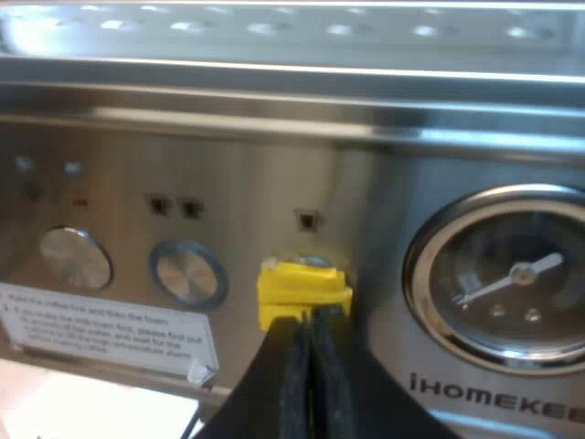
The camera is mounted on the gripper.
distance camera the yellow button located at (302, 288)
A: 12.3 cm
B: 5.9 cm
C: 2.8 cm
A
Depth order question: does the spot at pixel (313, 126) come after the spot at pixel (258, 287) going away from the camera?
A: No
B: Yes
A
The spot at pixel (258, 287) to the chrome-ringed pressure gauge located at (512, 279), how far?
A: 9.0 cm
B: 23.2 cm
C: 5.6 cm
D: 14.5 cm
C
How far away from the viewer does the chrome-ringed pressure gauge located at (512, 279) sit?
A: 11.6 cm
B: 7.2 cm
A
